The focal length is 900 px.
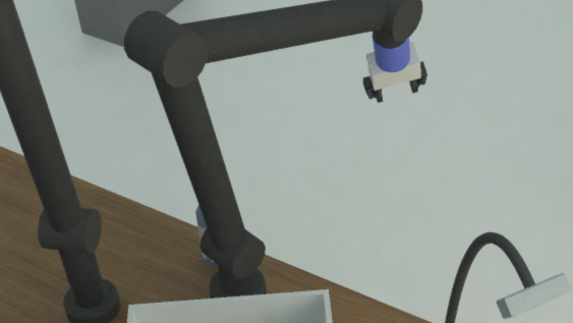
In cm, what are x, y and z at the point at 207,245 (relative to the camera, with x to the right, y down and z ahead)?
(-13.0, 13.7, 147.9)

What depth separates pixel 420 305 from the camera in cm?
260.3

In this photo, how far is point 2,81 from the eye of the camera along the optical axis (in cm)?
118.9

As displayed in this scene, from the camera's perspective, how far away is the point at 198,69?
117.8 cm

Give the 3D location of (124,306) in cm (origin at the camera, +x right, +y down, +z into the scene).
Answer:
(-28.1, 25.1, 157.0)

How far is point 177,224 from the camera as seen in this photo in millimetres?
1714

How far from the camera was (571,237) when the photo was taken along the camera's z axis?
2.77 metres

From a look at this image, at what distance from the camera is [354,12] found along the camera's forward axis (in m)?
1.32

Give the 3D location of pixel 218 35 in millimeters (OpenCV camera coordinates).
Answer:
(-89, -165, 1189)

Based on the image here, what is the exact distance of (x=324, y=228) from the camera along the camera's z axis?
9.361 feet

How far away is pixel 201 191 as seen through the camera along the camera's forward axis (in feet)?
4.41

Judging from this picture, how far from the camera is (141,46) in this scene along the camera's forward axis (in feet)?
3.77
